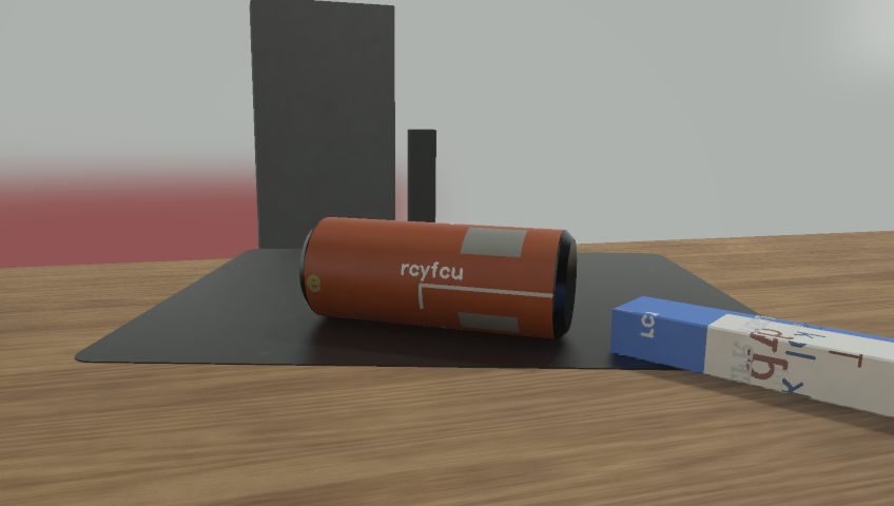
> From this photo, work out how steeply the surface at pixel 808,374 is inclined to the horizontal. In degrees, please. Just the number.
90
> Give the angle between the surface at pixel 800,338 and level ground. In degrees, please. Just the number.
2
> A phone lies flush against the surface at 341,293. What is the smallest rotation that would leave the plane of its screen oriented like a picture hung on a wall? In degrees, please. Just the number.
17
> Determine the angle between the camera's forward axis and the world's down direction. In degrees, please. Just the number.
80
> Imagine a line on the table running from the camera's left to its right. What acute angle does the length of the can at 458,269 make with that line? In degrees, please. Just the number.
17
